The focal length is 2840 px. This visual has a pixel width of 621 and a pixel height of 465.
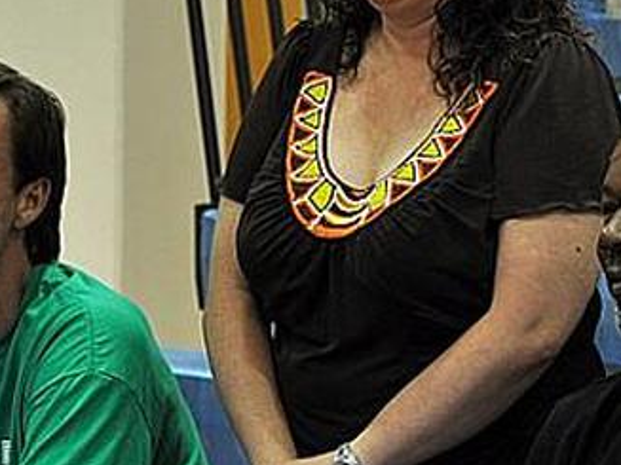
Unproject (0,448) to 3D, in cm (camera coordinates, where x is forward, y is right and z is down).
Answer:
(275, -30, 21)

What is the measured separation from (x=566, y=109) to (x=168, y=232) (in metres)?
4.78

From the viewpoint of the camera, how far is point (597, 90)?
2852mm

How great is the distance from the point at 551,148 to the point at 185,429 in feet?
1.51

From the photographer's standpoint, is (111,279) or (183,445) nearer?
(183,445)

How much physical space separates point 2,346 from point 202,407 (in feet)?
8.26

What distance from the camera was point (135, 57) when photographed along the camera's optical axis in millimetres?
7387

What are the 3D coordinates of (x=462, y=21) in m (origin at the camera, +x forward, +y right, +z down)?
(2.88, 0.15, -0.21)

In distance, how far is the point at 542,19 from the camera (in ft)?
9.47

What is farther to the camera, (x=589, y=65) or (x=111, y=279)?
(x=111, y=279)

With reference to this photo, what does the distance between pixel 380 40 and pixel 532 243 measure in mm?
298

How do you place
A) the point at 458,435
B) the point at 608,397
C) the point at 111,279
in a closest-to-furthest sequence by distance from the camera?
the point at 608,397, the point at 458,435, the point at 111,279

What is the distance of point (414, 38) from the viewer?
289 cm

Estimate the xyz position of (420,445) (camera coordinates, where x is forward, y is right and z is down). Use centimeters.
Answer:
(276, 11, 21)

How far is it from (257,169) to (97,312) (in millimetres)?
303

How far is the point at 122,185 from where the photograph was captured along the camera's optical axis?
7412mm

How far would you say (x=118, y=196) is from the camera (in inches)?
292

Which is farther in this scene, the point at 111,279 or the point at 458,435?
the point at 111,279

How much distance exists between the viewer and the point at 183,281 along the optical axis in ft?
25.0

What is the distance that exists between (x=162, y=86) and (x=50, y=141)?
15.4ft

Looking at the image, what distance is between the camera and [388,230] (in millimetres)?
2787

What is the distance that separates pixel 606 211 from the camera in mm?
2339

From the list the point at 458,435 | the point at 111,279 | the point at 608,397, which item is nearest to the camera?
the point at 608,397
